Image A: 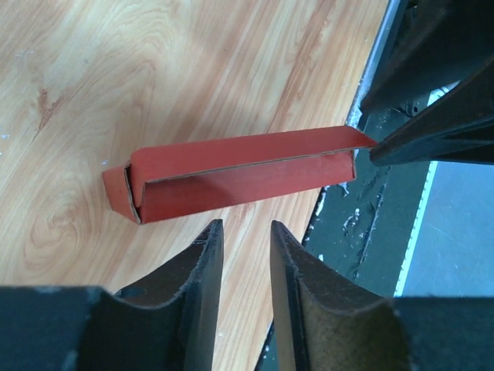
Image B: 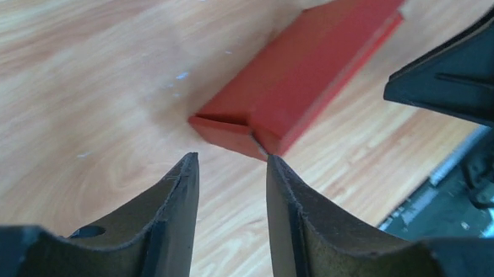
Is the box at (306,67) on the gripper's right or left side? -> Right.
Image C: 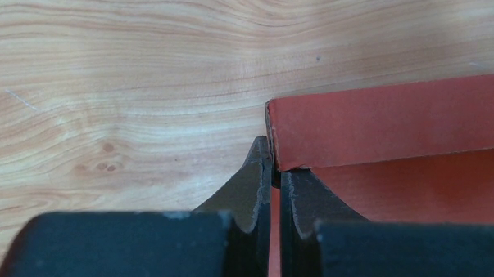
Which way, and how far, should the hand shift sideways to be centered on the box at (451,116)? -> Right by 5.4 cm.
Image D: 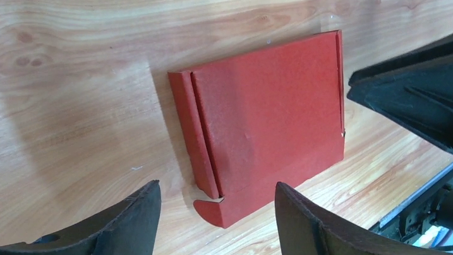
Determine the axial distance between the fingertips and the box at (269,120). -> 4.9 cm.
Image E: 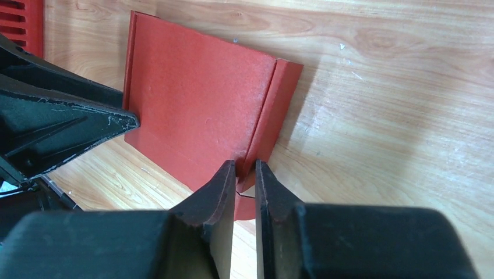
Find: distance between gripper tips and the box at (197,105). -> 4.6 cm.
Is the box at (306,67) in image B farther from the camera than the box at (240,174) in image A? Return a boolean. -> True
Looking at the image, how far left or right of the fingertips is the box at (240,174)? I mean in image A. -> Left by 0.3 cm.
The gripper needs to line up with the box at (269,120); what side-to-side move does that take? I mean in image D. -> Right by 3.4 cm.
